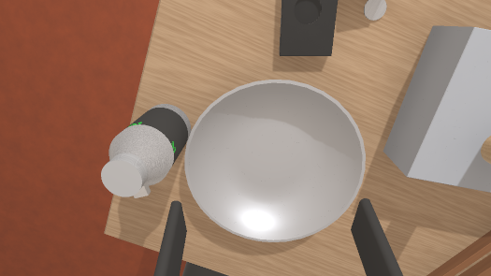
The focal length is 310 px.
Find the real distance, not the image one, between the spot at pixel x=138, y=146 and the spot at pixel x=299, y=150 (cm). 16.7 centimetres
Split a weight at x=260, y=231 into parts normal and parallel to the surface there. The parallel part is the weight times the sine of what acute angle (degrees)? 55 deg
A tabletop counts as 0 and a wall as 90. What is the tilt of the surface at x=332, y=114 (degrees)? 49 deg
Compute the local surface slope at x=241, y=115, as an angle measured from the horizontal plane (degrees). 30 deg
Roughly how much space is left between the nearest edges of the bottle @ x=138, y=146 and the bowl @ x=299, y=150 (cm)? 0.3 centimetres
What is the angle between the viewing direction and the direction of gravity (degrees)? 20 deg
